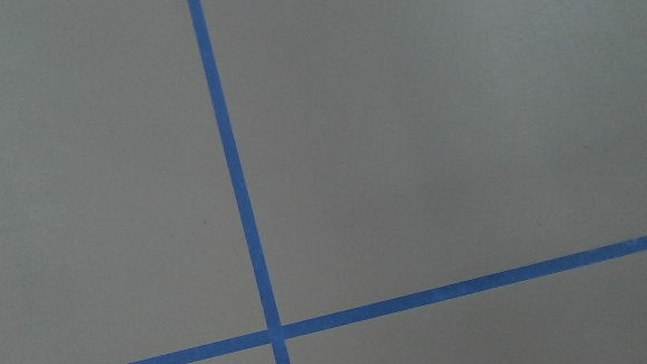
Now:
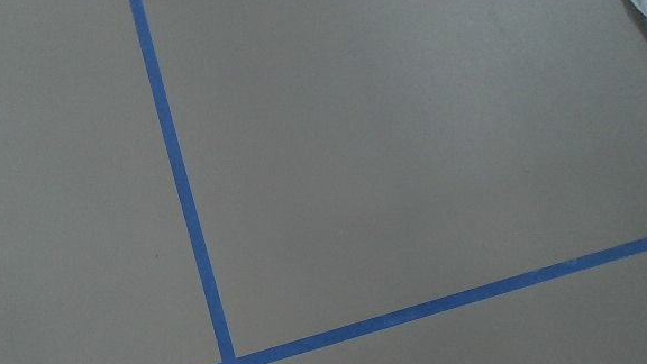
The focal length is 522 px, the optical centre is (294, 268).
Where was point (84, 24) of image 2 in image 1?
out of view
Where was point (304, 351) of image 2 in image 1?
[351, 321]
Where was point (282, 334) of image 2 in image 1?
[329, 303]
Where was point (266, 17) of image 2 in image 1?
out of view
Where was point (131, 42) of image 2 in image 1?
out of view
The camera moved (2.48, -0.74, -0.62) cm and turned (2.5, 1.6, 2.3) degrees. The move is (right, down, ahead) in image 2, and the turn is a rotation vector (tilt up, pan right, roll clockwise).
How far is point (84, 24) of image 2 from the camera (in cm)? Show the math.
Match in image 1: out of view, so can't triangulate
Depth ≈ 42.8 cm
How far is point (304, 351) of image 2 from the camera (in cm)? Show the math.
Match in image 1: (351, 321)
Lens distortion: small
Without the rotation = (351, 321) rotated by (-2.5, -1.6, -2.3) degrees = (339, 342)
Disparity in x = 339 − 304 = 35 px
Pixels from centre = 339 − 294 = 45 px
Depth = (focal length × move right − pixels from centre × move ahead) ÷ disparity = (522 × 2.48 − 45 × (-0.62)) ÷ 35 = (1294.56 − (-27.9)) ÷ 35 = 1322.46 ÷ 35 = 37.8 cm
